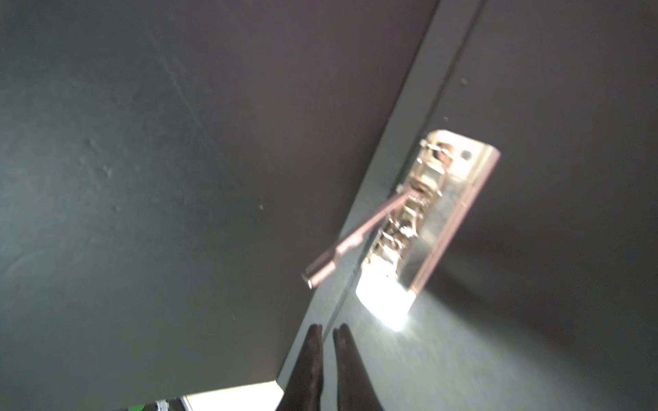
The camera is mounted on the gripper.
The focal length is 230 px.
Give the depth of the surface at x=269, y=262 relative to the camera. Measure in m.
0.133 metres
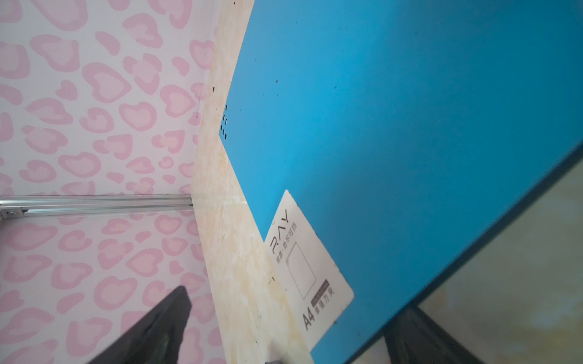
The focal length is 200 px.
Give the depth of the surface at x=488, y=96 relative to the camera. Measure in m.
0.064 metres
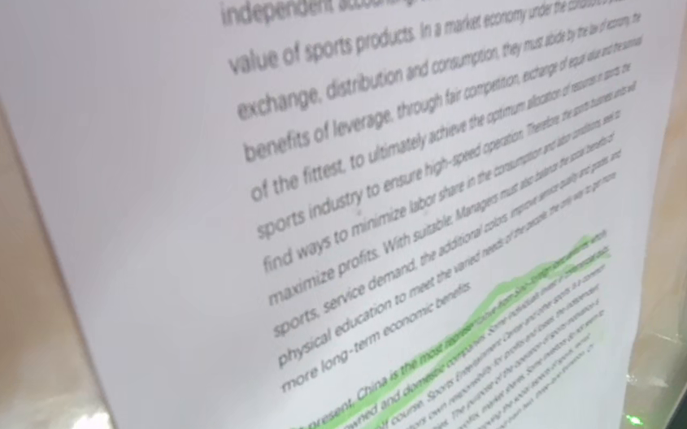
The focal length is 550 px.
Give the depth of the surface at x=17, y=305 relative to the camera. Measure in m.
0.074 metres
